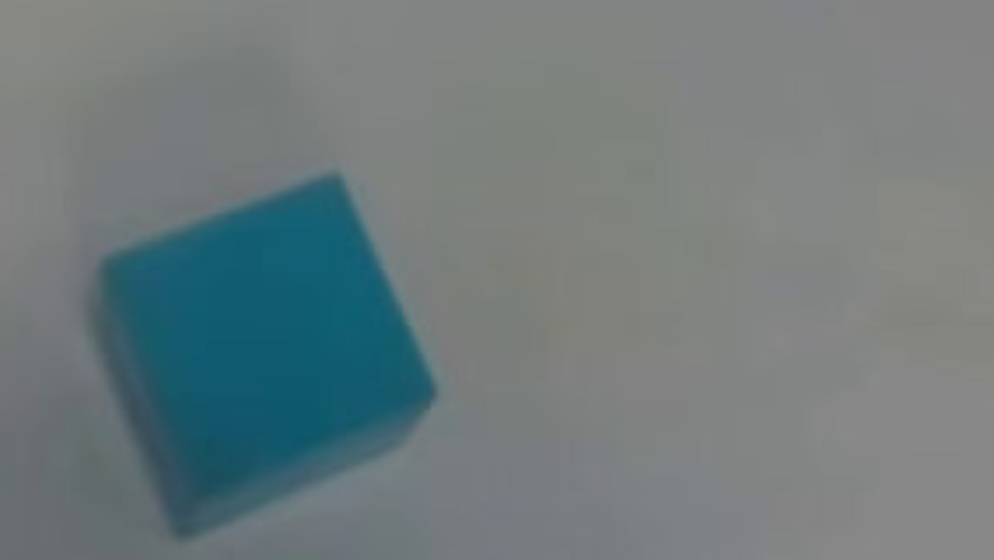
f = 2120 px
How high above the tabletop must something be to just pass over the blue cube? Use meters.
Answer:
0.041
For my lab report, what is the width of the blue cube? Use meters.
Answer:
0.042
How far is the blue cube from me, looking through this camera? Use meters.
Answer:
0.315
